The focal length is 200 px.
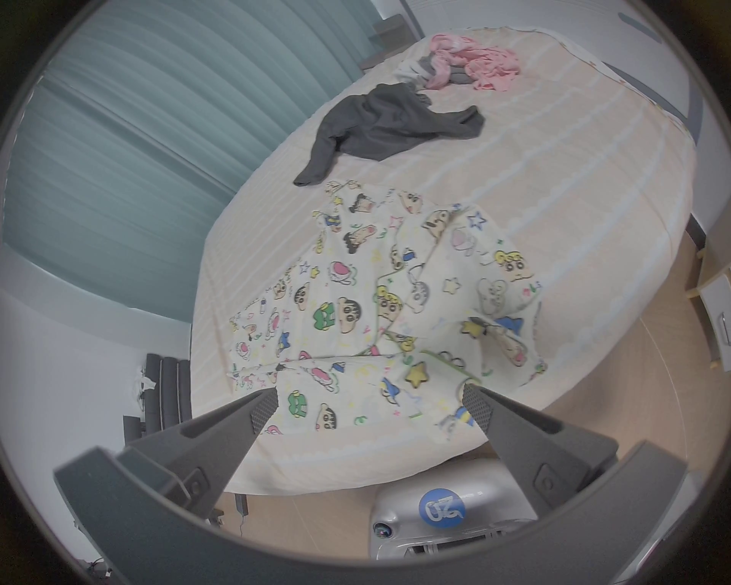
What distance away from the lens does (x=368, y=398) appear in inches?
8.99

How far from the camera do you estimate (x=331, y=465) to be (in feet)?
0.773

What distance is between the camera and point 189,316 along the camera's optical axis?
1.789 metres

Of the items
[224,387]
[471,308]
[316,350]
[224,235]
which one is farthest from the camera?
[224,235]

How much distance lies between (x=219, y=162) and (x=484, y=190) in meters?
1.592

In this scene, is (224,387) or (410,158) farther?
(224,387)

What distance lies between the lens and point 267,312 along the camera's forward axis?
41.5cm

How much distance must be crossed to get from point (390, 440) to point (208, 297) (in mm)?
873

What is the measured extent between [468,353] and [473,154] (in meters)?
0.327

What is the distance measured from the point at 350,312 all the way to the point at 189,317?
2.528 meters

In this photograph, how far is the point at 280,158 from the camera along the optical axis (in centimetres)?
80.2

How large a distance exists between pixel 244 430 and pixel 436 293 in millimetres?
234

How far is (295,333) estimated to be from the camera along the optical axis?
1.129 ft

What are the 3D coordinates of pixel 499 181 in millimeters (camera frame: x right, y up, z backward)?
(203, 169, -237)

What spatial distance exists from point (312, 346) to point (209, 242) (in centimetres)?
123.7

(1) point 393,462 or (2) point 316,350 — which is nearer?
(1) point 393,462

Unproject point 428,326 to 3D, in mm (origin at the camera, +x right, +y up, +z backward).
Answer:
(78, -41, -234)

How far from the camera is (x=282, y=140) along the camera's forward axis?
111.4cm

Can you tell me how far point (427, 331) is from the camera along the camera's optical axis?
23.3 centimetres

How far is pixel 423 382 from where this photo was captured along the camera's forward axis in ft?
0.617

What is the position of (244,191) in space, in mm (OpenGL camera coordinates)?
(-699, 591, -955)

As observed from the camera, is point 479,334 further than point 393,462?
No

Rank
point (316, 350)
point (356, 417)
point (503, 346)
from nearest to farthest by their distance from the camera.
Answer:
1. point (503, 346)
2. point (356, 417)
3. point (316, 350)
